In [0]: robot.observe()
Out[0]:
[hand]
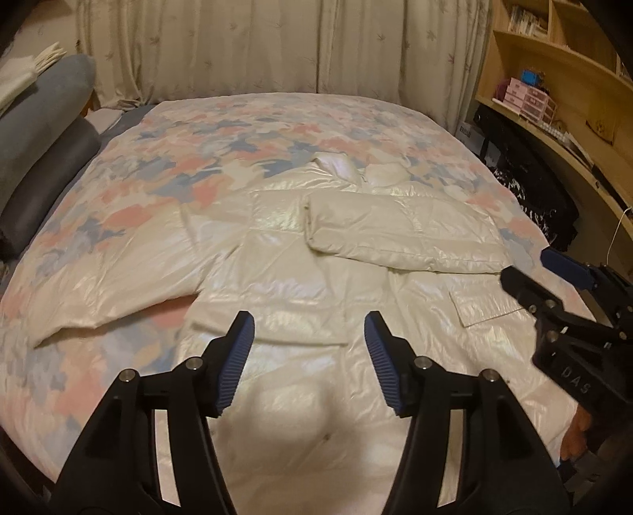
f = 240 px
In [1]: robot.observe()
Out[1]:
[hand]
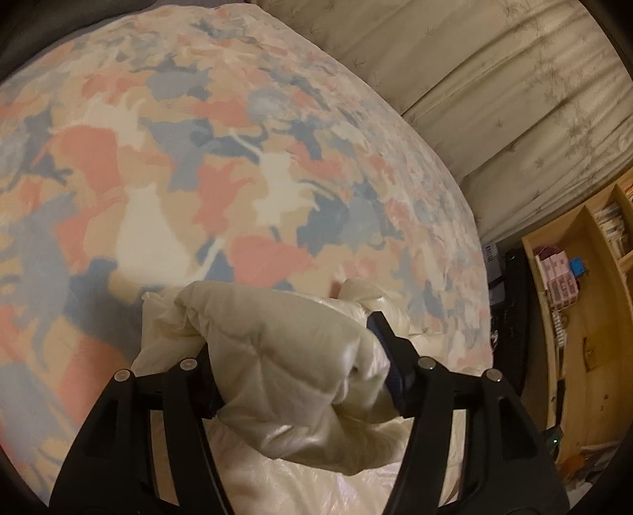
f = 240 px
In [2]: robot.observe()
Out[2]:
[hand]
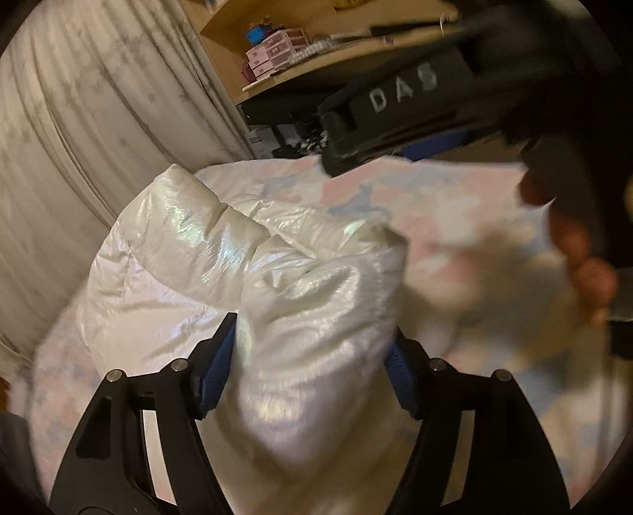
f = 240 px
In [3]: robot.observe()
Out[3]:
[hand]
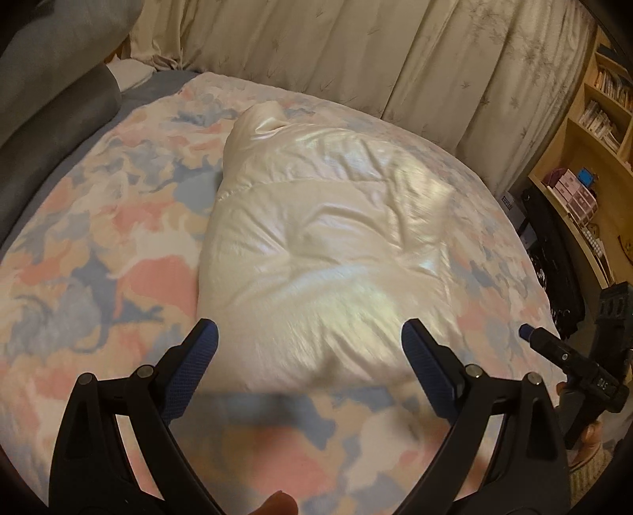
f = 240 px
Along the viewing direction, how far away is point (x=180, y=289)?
Point (x=180, y=289) lies at roughly 290 mm from the camera.
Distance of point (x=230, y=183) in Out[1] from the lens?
Relative to the camera, point (x=230, y=183) in Out[1] sits at a depth of 300 mm.
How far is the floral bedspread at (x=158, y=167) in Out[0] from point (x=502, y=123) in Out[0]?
The distance separating the floral bedspread at (x=158, y=167) in Out[0] and point (x=502, y=123) in Out[0] is roughly 1702 mm.
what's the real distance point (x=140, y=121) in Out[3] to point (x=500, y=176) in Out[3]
The direct distance between point (x=140, y=121) in Out[3] and point (x=500, y=176) in Out[3] works out to 1910 mm.
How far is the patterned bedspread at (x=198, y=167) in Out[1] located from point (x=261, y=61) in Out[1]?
The segment joining the patterned bedspread at (x=198, y=167) in Out[1] and point (x=261, y=61) in Out[1] has a length of 395 mm.
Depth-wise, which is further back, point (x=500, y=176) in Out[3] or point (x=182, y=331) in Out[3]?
Measured from the camera, the farther of point (x=500, y=176) in Out[3] and point (x=182, y=331) in Out[3] is point (x=500, y=176) in Out[3].
